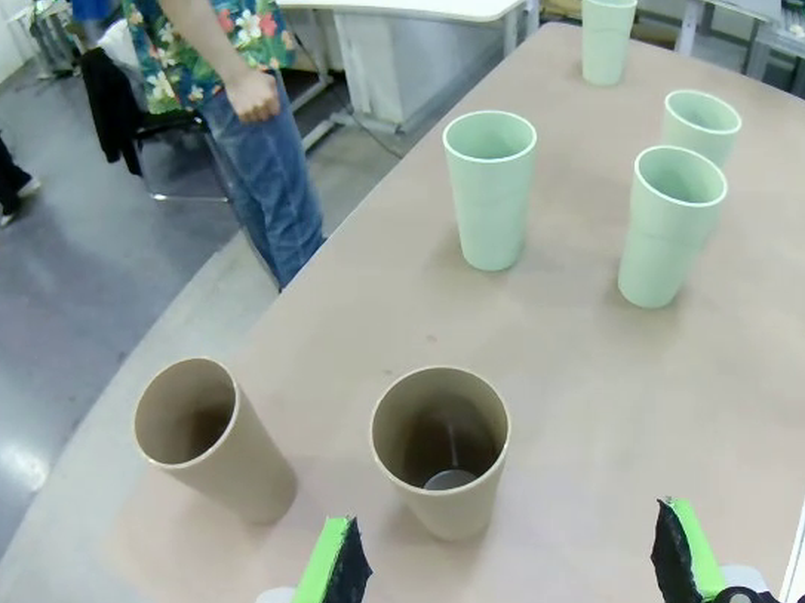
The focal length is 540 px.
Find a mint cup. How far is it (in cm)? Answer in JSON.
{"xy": [489, 144], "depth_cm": 51.7}
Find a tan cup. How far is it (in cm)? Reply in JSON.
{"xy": [200, 433], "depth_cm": 39.5}
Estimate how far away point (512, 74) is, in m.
0.83
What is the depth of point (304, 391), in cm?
52.2
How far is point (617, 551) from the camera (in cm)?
42.2
